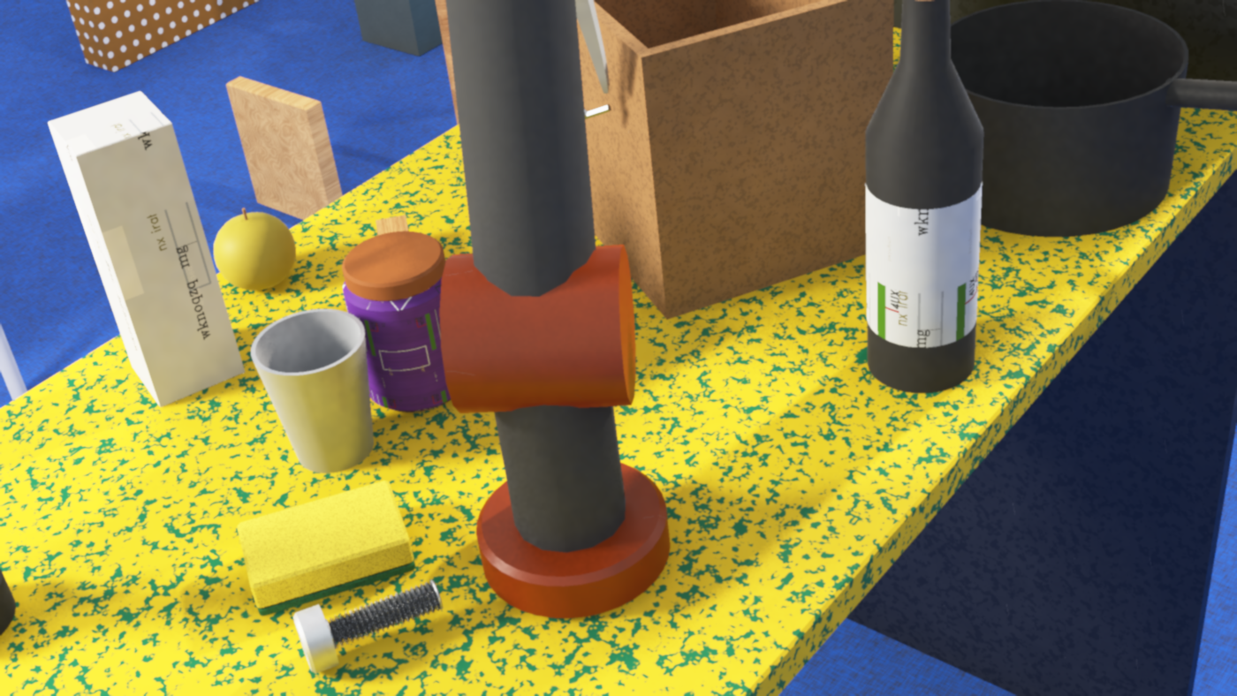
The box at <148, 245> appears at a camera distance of 1118mm.
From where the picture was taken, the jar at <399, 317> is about 1092mm away.
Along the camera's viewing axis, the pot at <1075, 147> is 1201mm out.
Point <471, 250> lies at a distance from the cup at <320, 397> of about 305mm.
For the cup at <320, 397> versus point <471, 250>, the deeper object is point <471, 250>.
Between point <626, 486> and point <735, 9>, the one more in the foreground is point <626, 486>.
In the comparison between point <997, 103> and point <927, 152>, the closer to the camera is point <927, 152>.
